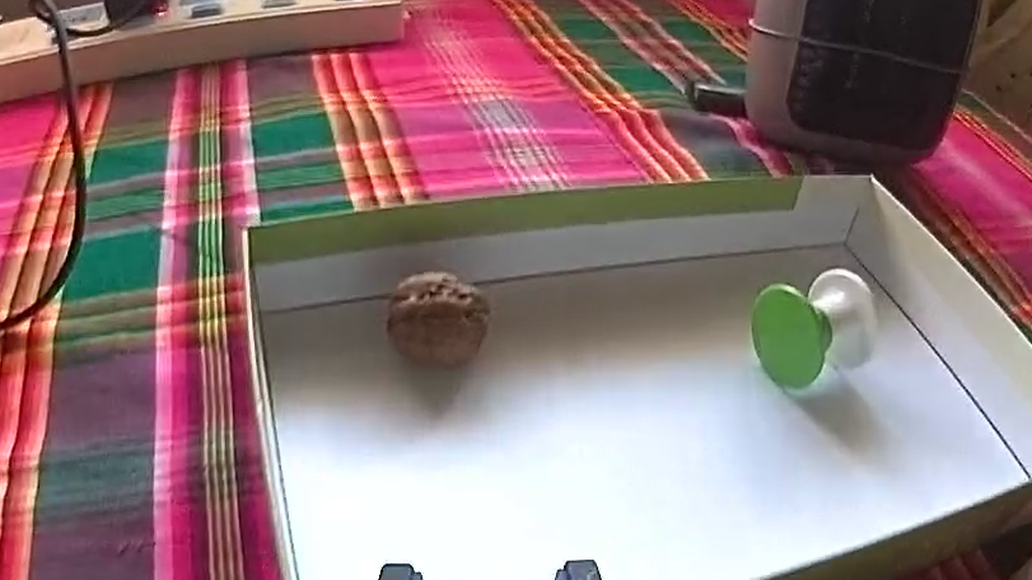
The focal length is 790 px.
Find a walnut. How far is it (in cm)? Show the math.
Pixel: (438, 322)
Edges: (388, 303), (485, 336)
Apparent size = sqrt((485 - 388)**2 + (336 - 303)**2) = 102 px
True size ~ 3.0 cm
Distance = focal length * true size / apparent size = 790 * 3.0 / 102 = 23.2 cm
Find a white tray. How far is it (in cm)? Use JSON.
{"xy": [615, 425], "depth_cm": 22.5}
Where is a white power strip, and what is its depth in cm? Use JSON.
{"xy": [340, 6], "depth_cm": 38.9}
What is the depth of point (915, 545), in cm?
16.8
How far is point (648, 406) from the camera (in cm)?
23.0
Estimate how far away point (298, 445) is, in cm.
21.0
